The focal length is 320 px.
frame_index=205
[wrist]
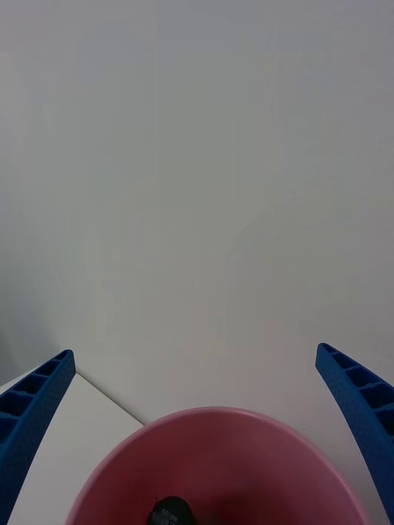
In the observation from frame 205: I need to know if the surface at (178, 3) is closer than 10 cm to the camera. No.
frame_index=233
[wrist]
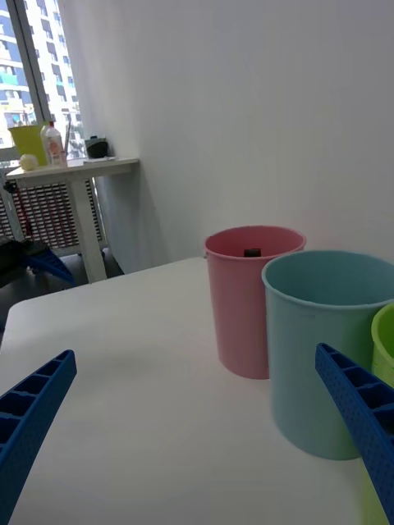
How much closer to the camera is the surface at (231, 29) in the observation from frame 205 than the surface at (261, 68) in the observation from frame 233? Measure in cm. 41 cm.
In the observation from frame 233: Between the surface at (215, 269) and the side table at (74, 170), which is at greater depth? The side table at (74, 170).
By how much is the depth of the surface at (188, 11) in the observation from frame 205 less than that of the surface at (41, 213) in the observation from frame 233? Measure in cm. 320 cm.
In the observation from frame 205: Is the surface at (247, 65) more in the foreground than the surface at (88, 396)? Yes.
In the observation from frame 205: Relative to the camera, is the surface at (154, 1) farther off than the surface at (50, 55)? No.
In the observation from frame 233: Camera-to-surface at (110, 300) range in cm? 87 cm.
